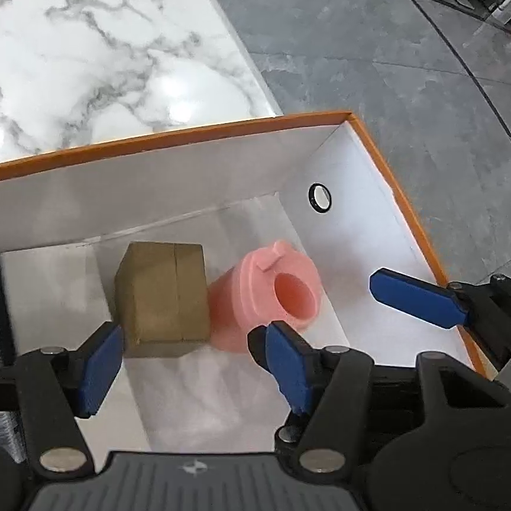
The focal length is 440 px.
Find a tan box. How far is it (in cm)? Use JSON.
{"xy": [161, 278], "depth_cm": 24.5}
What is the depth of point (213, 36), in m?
0.455
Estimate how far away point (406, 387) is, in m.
0.088
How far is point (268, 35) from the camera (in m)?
1.207
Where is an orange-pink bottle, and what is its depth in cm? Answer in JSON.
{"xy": [275, 284], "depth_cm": 26.4}
